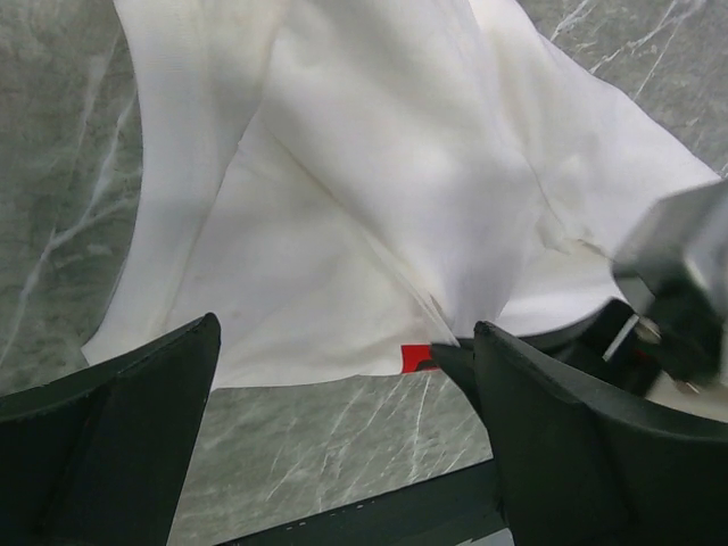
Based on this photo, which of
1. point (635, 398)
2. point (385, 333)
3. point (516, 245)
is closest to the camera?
point (635, 398)

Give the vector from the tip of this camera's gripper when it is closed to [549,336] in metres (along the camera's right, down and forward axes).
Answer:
(0.089, 0.009, 0.048)

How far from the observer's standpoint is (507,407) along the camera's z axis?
11.3 cm

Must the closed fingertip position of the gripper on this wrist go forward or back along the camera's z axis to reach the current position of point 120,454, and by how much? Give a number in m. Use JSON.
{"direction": "back", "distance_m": 0.059}

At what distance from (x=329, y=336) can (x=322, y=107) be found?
13.3cm

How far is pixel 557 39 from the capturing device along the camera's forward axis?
27.1cm

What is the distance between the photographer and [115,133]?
0.582 feet

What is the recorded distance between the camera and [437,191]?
0.869 ft

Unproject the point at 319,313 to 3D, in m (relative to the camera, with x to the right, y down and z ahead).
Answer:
(-0.026, 0.022, 0.265)

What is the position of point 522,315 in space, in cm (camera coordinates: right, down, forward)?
(13.4, 3.3, 37.1)

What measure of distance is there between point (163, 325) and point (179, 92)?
109 millimetres

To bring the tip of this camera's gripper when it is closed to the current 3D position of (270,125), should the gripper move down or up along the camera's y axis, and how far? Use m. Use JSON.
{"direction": "up", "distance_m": 0.087}

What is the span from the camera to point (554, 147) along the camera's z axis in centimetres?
30.8

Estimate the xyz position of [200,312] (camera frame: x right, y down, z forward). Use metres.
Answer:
(-0.082, 0.018, 0.226)

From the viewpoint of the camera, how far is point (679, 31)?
0.326 metres

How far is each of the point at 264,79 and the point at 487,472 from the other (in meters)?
0.429

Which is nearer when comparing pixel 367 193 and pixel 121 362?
pixel 121 362

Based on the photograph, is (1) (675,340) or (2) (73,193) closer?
(1) (675,340)

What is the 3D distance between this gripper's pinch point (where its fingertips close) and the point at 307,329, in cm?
12.0

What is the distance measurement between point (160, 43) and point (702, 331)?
203 mm

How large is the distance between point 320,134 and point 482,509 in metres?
0.451

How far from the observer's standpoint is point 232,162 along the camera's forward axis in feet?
0.670

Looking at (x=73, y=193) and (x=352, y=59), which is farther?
(x=352, y=59)

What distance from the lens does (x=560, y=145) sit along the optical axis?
1.019 feet

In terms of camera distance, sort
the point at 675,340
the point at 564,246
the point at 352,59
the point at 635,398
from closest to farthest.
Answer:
the point at 635,398, the point at 675,340, the point at 352,59, the point at 564,246

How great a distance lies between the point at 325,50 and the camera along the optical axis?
20.5 centimetres

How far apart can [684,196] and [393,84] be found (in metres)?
0.147
